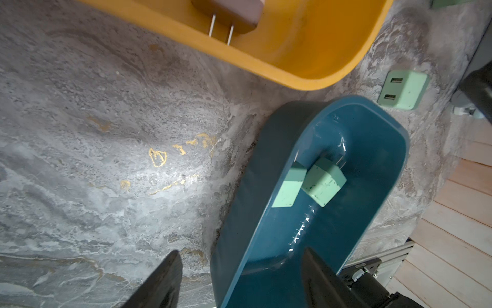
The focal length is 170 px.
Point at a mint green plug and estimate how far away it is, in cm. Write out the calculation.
Pixel: (325, 180)
Edge pixels: (310, 169), (336, 193)
Apparent span = √((336 − 310)² + (193 − 169)²) = 35 px
Physical span ≈ 4.3 cm
Depth = focal length × physical span / apparent span = 170 × 4.3 / 35 = 20.9 cm
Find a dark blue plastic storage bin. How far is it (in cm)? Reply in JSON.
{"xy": [346, 127], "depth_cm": 19.7}
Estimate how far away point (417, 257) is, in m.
0.57
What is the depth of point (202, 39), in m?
0.07
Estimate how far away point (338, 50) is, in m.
0.11
